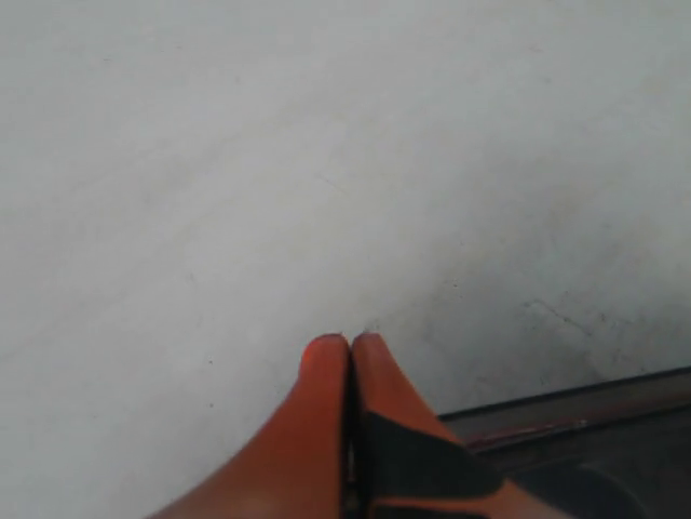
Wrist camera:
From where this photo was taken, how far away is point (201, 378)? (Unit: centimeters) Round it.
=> I'd estimate 20 centimeters.
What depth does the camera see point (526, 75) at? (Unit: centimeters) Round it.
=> I'd estimate 32 centimeters.
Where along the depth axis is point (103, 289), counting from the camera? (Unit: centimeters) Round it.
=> About 21 centimeters.
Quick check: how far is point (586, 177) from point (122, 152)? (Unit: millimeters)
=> It's about 233 millimeters.
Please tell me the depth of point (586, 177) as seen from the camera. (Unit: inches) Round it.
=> It's about 11 inches away.
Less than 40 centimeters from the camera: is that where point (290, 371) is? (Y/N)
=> Y.
